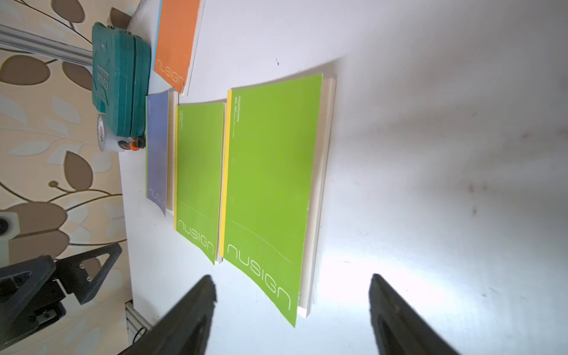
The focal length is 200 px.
- Image up/down needed from the tool axis for the orange notebook at (x=175, y=40): up
- fingertip distance (the purple notebook at (x=157, y=147)): 39.0 centimetres
- gripper approach distance the orange notebook at (x=175, y=40): 30.7 centimetres
